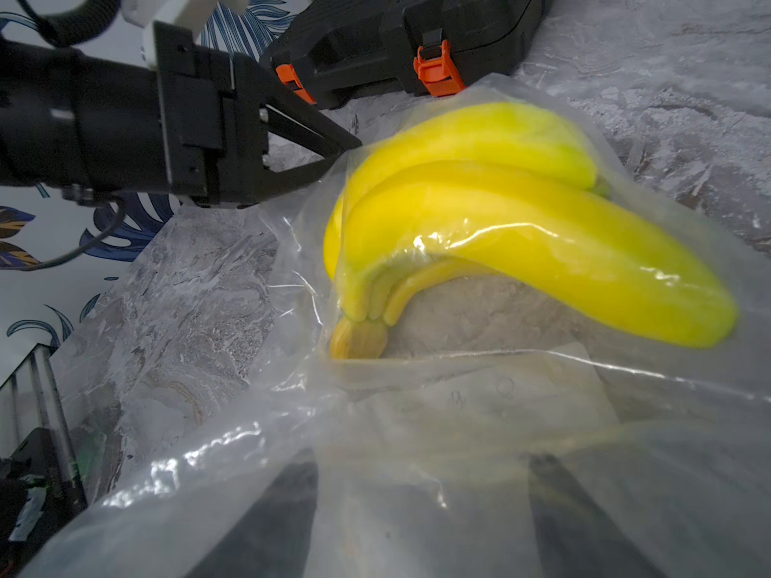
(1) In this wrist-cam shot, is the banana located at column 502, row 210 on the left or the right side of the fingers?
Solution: right
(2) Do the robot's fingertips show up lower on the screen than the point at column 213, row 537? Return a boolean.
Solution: false
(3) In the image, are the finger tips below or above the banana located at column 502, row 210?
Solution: below
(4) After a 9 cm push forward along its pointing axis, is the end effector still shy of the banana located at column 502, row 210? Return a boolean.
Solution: false
